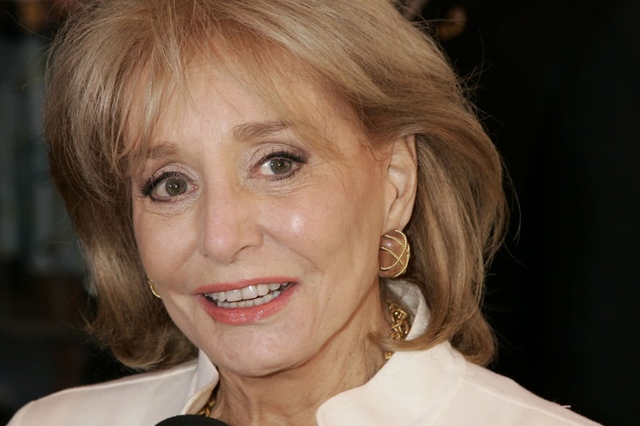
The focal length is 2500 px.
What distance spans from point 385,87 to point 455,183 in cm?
39

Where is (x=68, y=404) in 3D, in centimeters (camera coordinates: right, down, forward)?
(-42, 32, 418)

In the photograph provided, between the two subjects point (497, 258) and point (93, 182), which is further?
point (497, 258)

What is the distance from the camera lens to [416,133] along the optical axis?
148 inches

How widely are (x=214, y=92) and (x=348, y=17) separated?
22 centimetres

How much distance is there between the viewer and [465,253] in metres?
3.86

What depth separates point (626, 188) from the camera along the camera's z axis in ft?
15.4

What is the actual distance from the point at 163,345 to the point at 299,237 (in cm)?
94

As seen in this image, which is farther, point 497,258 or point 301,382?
point 497,258

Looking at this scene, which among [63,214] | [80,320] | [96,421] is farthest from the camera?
[80,320]

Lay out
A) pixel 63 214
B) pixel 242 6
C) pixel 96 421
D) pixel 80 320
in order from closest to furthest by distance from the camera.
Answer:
pixel 242 6
pixel 96 421
pixel 63 214
pixel 80 320

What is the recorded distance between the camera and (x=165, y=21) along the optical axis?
3.48 meters

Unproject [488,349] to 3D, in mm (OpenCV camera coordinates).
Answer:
(264, 214, 3912)

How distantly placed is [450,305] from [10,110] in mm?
6289

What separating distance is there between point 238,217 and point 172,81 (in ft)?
0.70

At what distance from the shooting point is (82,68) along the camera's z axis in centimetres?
371

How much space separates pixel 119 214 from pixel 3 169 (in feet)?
19.5

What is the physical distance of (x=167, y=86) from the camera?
341cm

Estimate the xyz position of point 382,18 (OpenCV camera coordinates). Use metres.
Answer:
(0.09, -0.27, 3.50)

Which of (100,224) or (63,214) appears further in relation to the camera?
(63,214)

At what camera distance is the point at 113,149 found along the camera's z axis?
3655 millimetres

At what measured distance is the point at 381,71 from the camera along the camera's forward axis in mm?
3488

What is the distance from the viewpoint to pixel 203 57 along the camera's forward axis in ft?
11.2
